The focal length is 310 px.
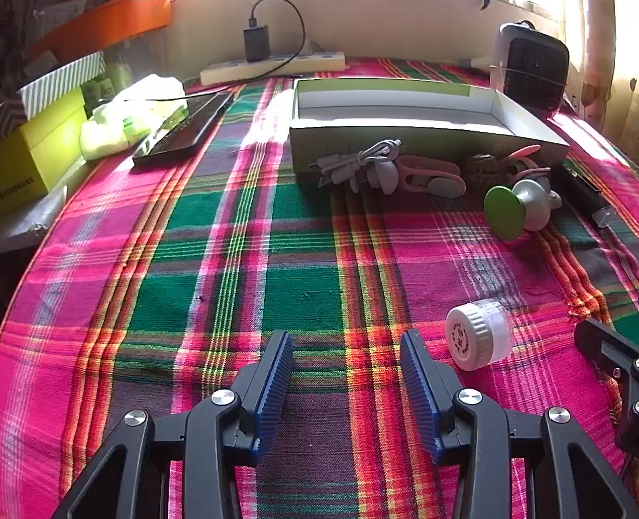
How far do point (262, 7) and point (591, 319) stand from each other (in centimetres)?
69.4

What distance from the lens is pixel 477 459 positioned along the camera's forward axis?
49mm

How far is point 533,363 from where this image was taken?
0.110 m

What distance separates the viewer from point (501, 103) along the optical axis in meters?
0.283

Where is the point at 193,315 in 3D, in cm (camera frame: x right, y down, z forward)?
(-6.3, 2.7, 14.3)

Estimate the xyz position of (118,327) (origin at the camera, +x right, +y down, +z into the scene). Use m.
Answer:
(-0.110, 0.036, 0.138)

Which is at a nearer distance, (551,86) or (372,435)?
(372,435)

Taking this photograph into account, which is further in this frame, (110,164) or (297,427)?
(110,164)

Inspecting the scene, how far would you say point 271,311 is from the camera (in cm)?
14.2

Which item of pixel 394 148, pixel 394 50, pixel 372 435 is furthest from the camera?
pixel 394 50

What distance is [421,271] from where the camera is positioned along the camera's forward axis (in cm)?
15.3

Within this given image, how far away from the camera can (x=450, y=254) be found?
0.522ft

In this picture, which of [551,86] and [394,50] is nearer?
[551,86]

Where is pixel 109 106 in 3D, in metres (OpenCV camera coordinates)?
(-0.249, -0.175, 0.261)

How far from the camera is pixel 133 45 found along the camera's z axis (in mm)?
363

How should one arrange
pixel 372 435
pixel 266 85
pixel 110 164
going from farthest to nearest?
pixel 266 85 → pixel 110 164 → pixel 372 435

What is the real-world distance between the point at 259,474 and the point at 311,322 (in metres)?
0.071

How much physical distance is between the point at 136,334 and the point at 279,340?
0.084 meters

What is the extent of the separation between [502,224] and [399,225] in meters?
0.064

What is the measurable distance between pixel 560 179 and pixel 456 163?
108mm

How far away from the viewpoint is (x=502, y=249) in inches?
6.30

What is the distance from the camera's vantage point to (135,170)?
0.833 ft

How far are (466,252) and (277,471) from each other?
14.5 centimetres
